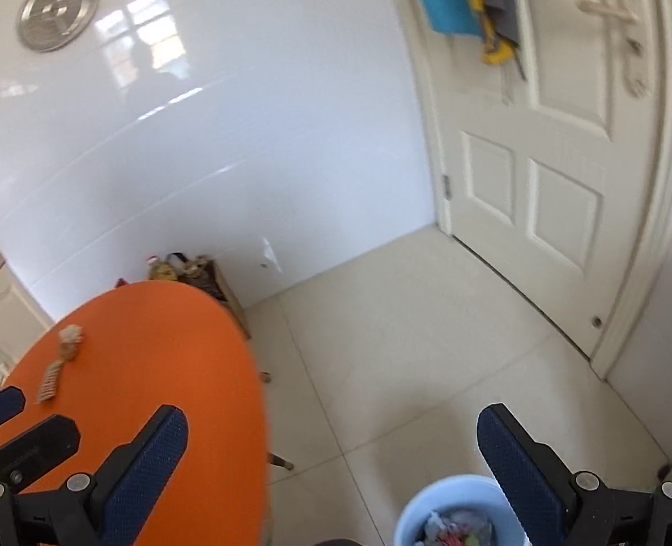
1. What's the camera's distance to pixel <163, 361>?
approx. 33 centimeters
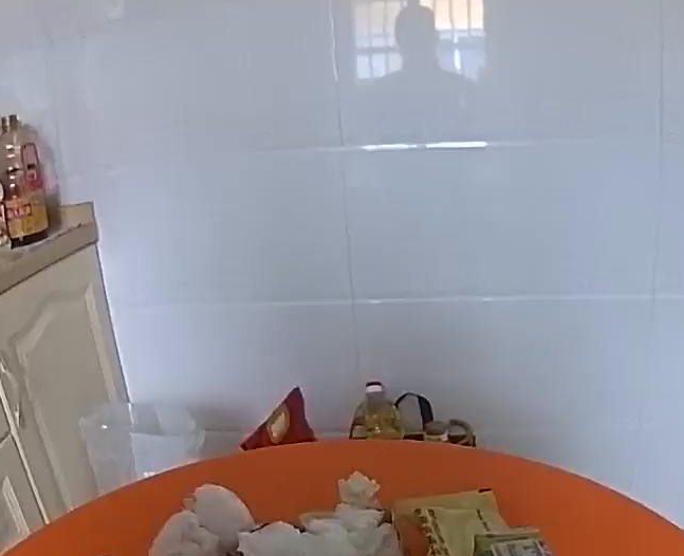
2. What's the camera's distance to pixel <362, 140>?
approx. 123 centimeters
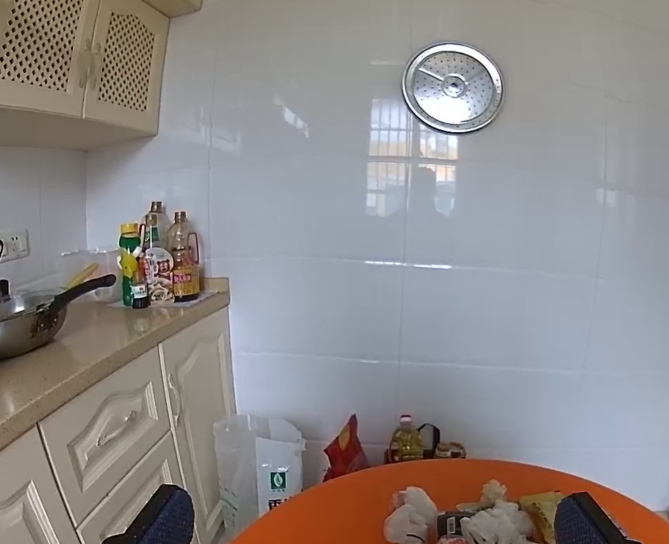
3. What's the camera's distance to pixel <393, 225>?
approx. 132 centimeters
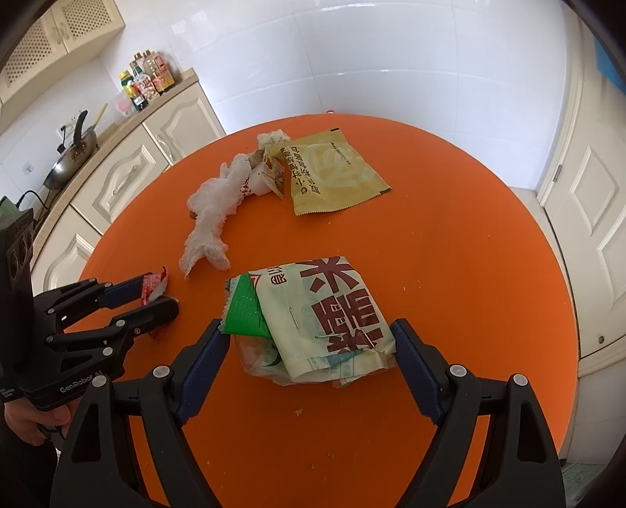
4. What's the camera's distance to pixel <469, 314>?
approx. 11 centimeters
